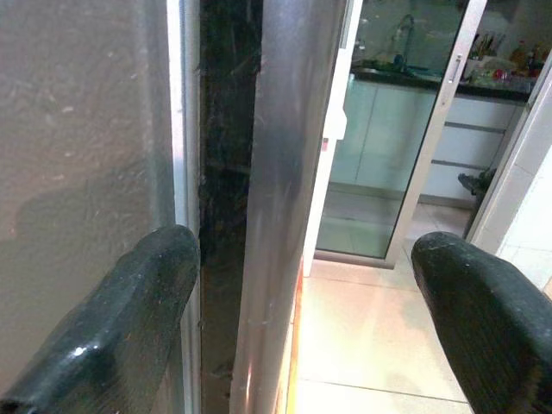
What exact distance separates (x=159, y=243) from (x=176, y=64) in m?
0.046

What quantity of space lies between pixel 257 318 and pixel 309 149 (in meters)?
0.073

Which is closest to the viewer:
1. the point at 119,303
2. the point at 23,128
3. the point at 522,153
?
the point at 119,303

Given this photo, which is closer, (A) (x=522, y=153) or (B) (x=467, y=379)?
(B) (x=467, y=379)

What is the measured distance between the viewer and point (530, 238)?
1112mm

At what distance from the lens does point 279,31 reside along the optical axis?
3.31 inches

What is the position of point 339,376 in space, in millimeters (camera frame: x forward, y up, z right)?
(1010, -485, 177)

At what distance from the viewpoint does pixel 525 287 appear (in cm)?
6.7

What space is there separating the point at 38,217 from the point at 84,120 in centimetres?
4.2

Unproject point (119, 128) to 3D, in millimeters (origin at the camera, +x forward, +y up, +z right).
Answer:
(98, 22, -44)

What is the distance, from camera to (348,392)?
989 mm

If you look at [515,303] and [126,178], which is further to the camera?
[126,178]

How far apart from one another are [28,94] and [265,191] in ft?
0.219

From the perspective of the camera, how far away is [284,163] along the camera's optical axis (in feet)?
0.330

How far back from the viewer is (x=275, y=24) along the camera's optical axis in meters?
0.083

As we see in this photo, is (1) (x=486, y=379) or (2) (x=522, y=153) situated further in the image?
(2) (x=522, y=153)

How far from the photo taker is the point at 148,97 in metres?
0.092

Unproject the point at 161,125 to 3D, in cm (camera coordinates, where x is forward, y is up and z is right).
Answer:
(9.9, 2.3, -3.2)

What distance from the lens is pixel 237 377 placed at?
0.510ft

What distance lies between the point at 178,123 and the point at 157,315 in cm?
5.4

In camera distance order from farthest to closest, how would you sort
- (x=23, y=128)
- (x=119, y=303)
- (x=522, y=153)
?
(x=522, y=153)
(x=23, y=128)
(x=119, y=303)

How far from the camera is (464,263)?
79mm
